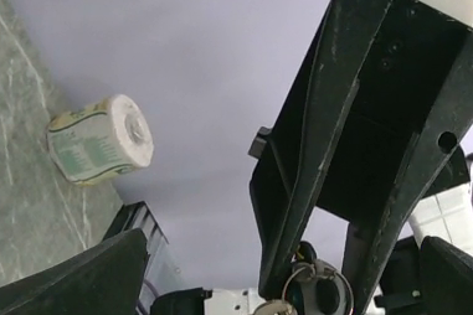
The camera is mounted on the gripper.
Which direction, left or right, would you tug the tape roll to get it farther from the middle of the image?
left
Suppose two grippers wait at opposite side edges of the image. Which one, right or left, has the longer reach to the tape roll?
right
